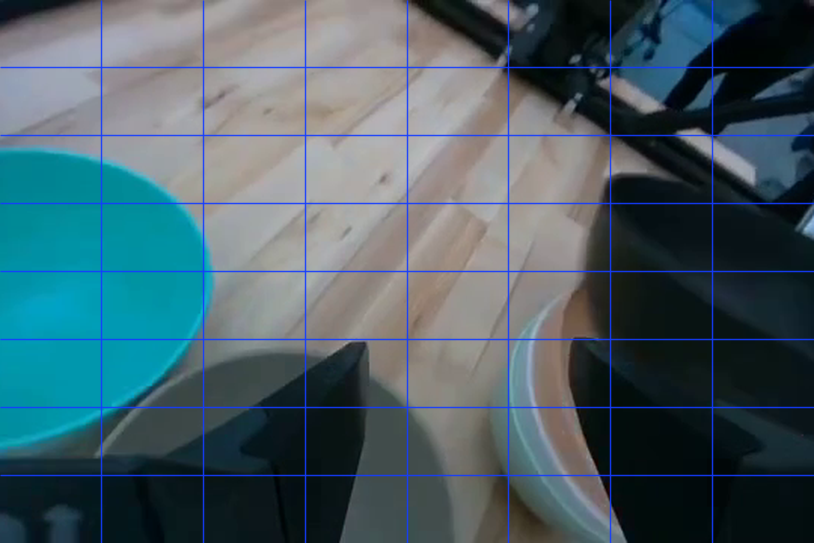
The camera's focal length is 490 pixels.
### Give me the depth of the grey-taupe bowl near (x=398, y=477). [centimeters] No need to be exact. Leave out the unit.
24

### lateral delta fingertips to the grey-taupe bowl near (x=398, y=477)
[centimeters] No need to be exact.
2 to the left

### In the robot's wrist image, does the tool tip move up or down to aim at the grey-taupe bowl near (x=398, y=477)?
down

